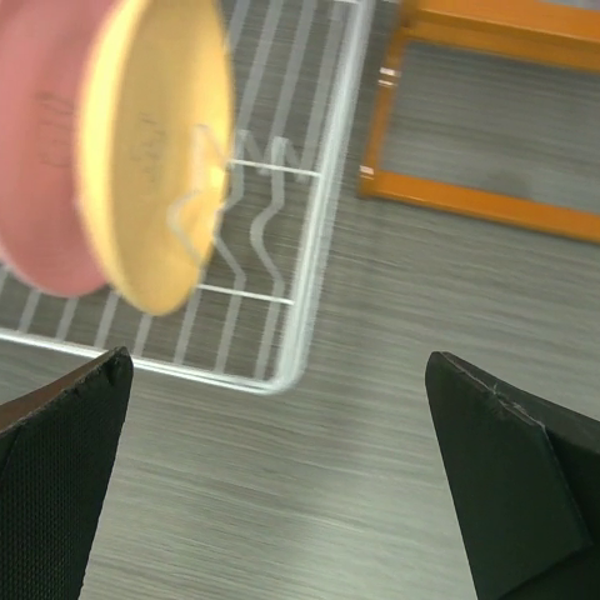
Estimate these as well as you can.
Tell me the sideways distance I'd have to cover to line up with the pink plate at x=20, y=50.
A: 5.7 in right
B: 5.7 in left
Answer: B
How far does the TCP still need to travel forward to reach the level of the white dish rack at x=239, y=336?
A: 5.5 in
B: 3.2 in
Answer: A
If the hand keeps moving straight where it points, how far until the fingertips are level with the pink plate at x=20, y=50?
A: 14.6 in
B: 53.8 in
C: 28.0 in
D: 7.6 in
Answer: D
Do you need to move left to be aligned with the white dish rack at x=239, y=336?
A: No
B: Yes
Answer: B
